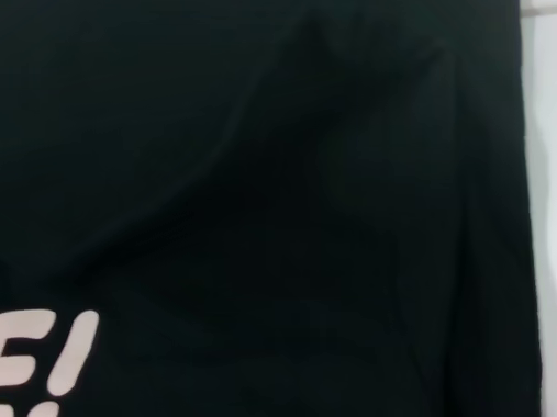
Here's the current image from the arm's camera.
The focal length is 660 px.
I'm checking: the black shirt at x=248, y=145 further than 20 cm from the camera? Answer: yes
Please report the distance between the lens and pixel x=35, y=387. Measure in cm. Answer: 27.0
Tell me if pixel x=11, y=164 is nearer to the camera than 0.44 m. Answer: yes
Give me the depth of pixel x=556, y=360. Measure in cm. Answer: 21.6
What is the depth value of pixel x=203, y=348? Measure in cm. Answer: 25.5
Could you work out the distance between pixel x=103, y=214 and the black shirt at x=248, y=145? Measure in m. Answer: 0.077
